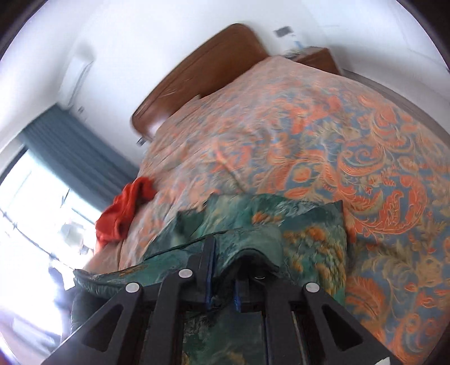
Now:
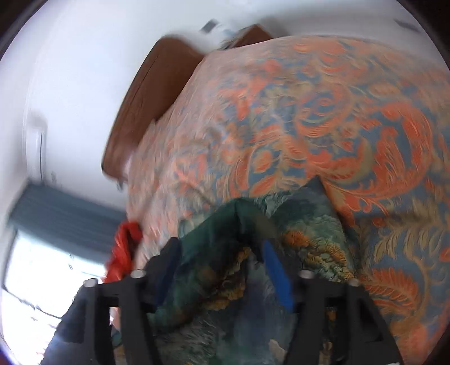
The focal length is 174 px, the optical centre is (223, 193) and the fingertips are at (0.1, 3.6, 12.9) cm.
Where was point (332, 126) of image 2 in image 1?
[363, 172]
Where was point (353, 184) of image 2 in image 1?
[363, 216]
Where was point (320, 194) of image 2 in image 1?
[340, 212]
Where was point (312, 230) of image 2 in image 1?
[329, 231]
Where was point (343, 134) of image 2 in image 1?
[369, 181]
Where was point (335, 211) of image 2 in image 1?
[345, 228]
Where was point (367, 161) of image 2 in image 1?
[377, 205]
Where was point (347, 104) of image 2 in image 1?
[379, 162]
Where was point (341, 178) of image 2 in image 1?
[356, 209]
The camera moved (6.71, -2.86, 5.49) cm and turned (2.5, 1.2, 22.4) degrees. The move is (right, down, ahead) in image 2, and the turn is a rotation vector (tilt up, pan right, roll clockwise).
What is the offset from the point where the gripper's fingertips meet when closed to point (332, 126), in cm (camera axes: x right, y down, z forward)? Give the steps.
Match in image 1: (363, 172)
Lens distortion: too large to triangulate
Depth ≈ 17.3 cm
Right of the camera ≈ 13.6 cm
Down from the camera ≈ -8.4 cm
Offset = (right, down, depth) - fingertips = (13.6, -8.4, 17.3) - (0.1, 3.6, 12.9) = (13.5, -12.0, 4.4) cm
Between the fingers? no
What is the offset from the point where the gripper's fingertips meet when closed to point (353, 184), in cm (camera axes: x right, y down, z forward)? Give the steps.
Match in image 1: (363, 216)
Lens distortion: too large to triangulate
Depth ≈ 14.3 cm
Right of the camera ≈ 13.6 cm
Down from the camera ≈ -0.9 cm
Offset = (right, down, depth) - fingertips = (13.6, -0.9, 14.3) - (0.1, 3.6, 12.9) = (13.5, -4.5, 1.4) cm
Between the fingers? no
